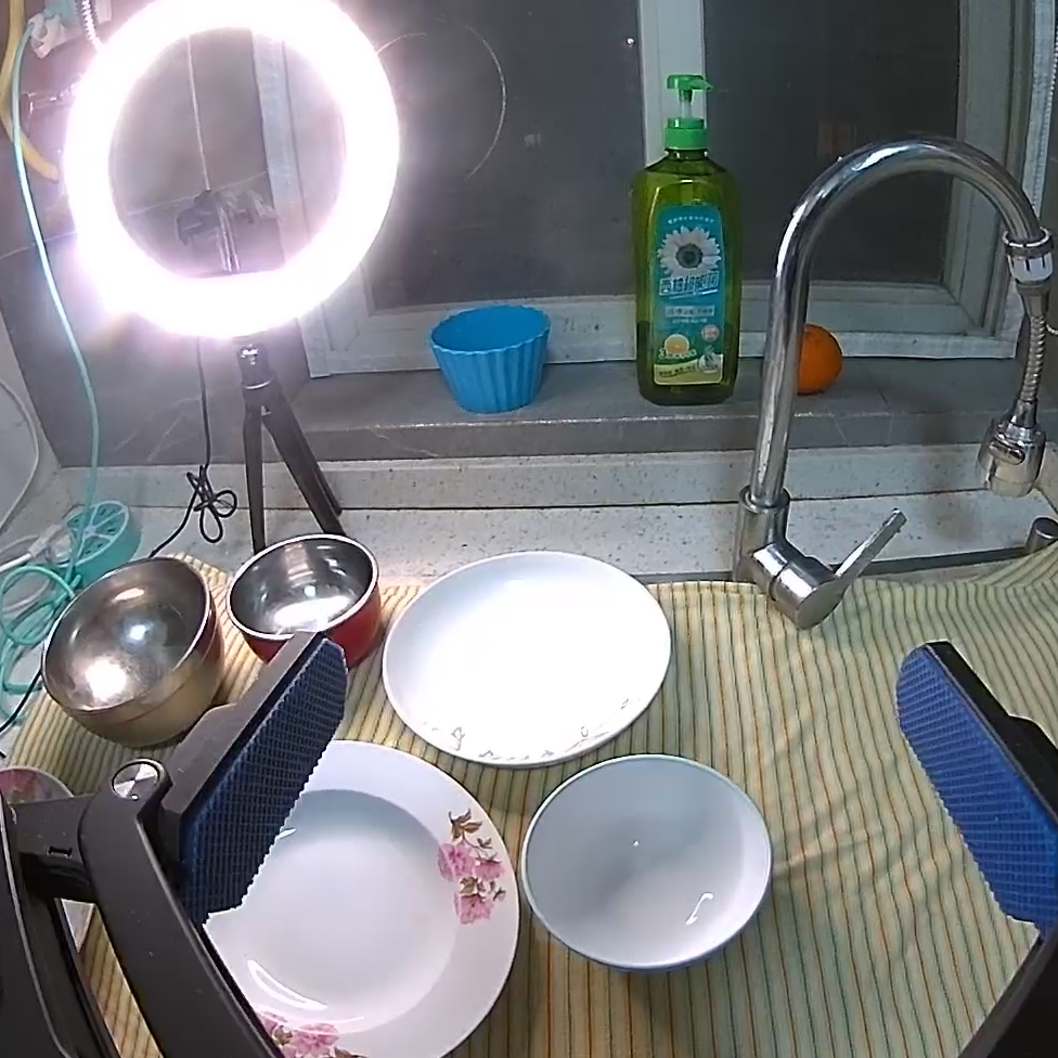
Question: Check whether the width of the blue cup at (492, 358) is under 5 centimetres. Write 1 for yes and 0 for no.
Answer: 0

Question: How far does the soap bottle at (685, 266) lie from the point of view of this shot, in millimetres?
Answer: 524

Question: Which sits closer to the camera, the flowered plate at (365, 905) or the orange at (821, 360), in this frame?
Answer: flowered plate

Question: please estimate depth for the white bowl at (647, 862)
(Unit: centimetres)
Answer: 29.2

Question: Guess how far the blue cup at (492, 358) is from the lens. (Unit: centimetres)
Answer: 55.8

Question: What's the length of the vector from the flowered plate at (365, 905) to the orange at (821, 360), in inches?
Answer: 21.4

